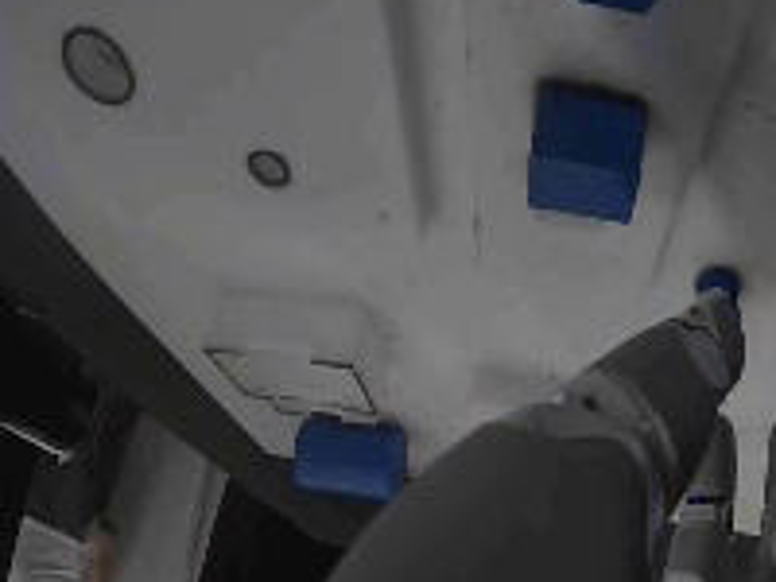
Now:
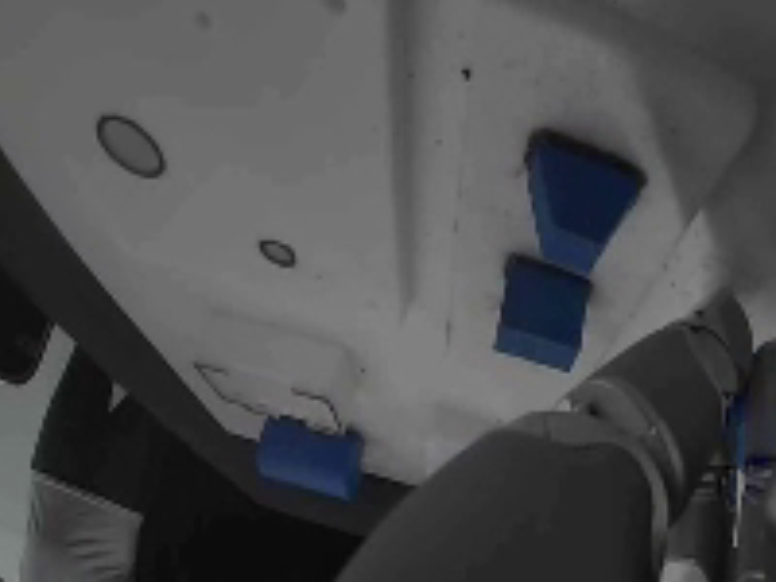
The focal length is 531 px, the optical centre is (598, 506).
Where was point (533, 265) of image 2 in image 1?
[570, 90]
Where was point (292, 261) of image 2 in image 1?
[287, 177]
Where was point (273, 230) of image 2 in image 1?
[261, 137]
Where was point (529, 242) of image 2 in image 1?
[561, 48]
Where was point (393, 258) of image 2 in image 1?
[399, 133]
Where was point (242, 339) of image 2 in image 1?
[254, 315]
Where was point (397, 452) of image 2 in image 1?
[445, 444]
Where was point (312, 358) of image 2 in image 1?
[331, 323]
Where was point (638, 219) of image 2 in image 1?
out of view
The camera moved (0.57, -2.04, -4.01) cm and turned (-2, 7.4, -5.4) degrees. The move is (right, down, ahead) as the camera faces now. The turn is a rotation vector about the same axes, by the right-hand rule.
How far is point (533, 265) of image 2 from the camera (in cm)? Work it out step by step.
Same point in image 1: (570, 90)
Lens distortion: too large to triangulate
Depth by eye ≈ 12.7 cm
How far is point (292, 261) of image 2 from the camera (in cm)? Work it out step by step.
Same point in image 1: (287, 177)
Lens distortion: too large to triangulate
Depth by eye ≈ 14.2 cm
